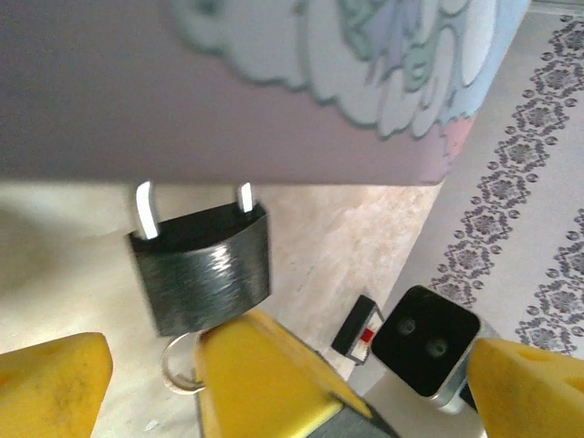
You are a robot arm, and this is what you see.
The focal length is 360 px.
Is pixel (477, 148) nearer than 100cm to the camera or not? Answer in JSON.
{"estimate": true}
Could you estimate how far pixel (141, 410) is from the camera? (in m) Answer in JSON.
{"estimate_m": 0.162}
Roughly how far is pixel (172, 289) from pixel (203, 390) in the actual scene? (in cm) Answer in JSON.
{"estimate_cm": 3.7}
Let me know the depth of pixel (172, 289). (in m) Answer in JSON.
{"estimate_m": 0.078}
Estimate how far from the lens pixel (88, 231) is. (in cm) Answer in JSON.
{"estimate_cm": 10.7}
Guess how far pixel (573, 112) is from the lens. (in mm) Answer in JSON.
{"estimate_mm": 516}
